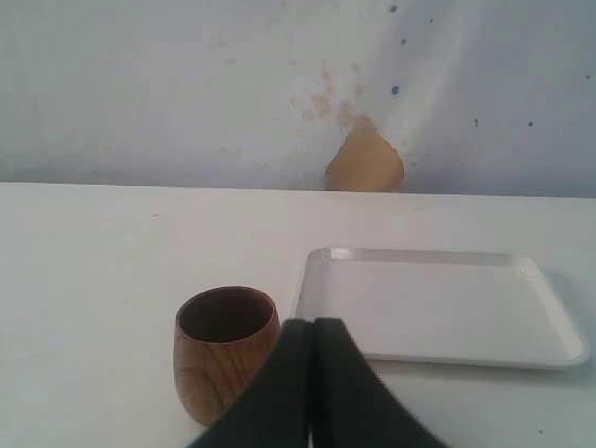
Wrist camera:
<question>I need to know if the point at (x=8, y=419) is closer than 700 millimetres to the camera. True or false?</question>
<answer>True.</answer>
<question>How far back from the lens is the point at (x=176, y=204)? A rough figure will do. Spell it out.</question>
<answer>Seven hundred two millimetres.</answer>
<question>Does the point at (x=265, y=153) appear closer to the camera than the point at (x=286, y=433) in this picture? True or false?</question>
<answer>False.</answer>
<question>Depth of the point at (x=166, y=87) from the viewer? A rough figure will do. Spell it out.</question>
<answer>Seven hundred thirty-three millimetres.</answer>
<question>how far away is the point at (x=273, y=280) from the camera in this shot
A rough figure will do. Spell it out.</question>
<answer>Five hundred thirty-one millimetres.</answer>
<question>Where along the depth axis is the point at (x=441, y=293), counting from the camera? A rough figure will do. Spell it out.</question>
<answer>Five hundred three millimetres.</answer>
